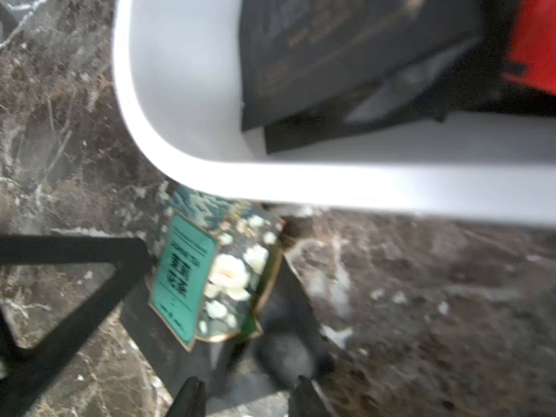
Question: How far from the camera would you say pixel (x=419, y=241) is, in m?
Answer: Approximately 0.099 meters.

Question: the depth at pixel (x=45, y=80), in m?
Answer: Roughly 0.239 meters from the viewpoint.

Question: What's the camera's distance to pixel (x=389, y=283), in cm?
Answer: Pixel (x=389, y=283) sits about 10.0 centimeters away.

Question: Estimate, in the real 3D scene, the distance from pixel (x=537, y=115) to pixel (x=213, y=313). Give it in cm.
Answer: Close to 11.1 centimeters.

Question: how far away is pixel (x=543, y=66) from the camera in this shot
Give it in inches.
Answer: Depth: 2.9 inches.

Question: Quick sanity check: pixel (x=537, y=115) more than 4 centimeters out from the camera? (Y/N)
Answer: Y

